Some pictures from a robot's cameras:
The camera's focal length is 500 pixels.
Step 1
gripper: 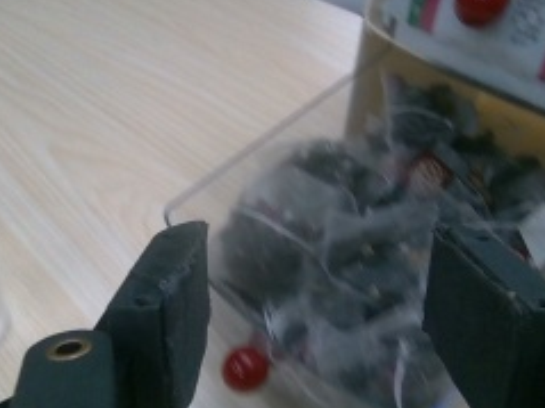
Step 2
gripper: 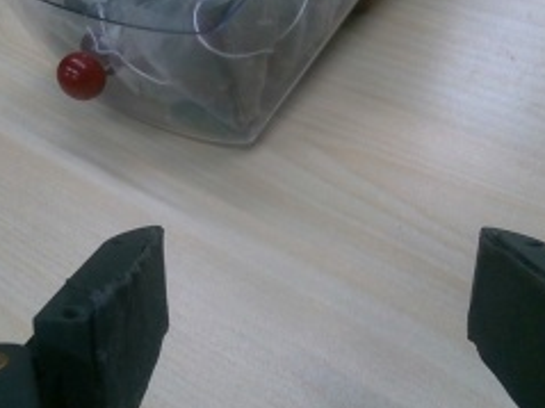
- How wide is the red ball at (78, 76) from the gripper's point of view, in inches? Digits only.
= 0.7
